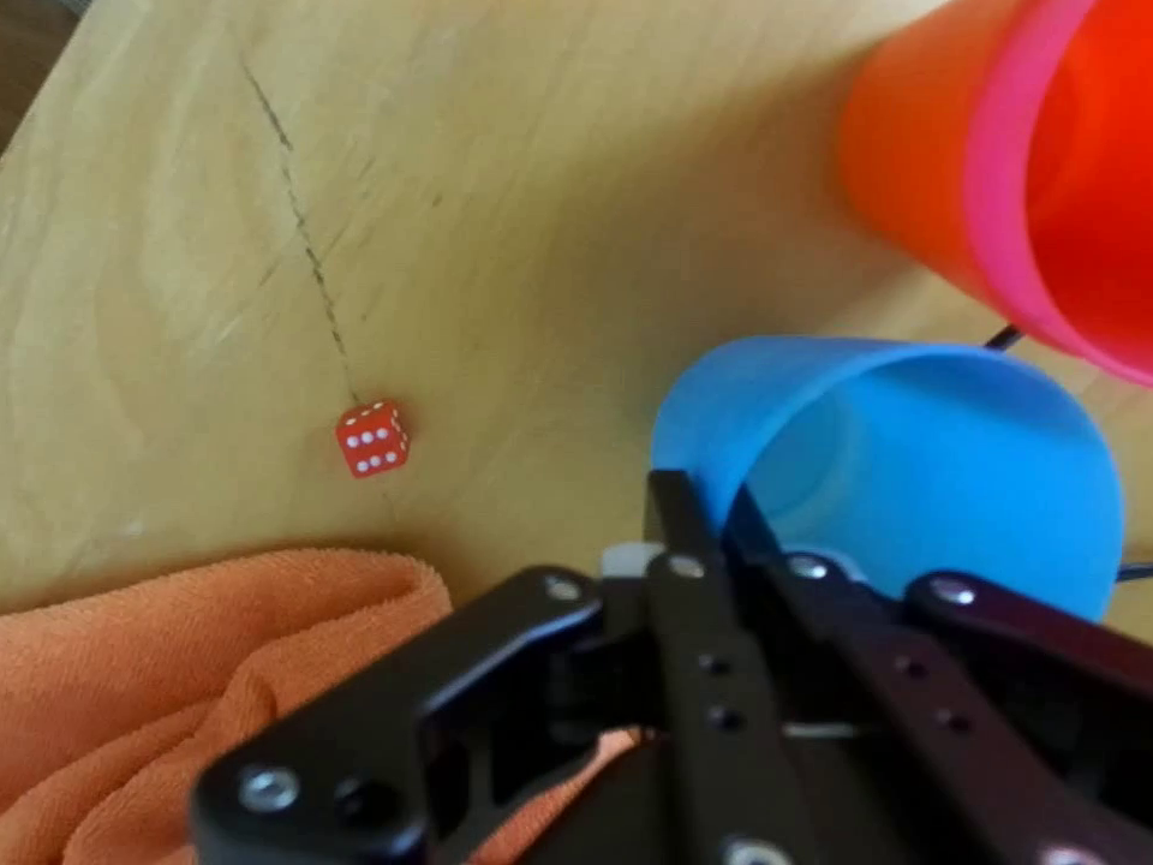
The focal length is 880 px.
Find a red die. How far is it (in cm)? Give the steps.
Location: (374, 440)
Edge pixels: (362, 405), (384, 472)
Span in the image = sqrt((384 - 362)^2 + (472 - 405)^2) = 71 px
Real span: about 1.9 cm
Distance from the camera = focal length * real span / span in the image = 880 * 1.9 / 71 = 23.5 cm
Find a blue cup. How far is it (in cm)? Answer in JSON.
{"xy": [969, 455], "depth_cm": 18.6}
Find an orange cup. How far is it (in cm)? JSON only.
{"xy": [900, 144], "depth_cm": 18.2}
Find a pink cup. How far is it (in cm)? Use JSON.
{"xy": [1001, 194], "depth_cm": 14.0}
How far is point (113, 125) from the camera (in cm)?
21.7
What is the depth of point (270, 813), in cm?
8.1
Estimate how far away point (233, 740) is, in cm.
24.1
